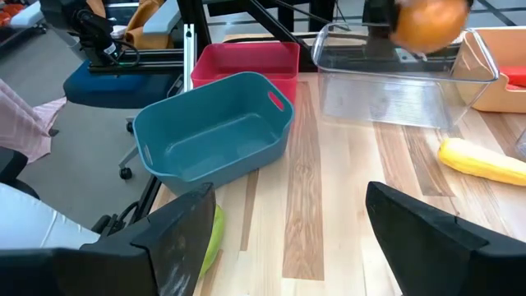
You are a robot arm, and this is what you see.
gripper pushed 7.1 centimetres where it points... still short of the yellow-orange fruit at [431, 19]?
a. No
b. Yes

b

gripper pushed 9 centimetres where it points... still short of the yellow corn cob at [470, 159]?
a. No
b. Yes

b

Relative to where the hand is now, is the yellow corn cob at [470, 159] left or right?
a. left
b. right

b

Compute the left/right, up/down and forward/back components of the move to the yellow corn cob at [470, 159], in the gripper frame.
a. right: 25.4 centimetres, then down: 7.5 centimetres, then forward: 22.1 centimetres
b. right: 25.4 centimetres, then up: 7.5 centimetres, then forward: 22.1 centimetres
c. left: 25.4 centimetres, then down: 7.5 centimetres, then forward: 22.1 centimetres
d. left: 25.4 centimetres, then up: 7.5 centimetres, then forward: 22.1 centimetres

a

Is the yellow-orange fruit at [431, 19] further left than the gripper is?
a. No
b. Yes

a

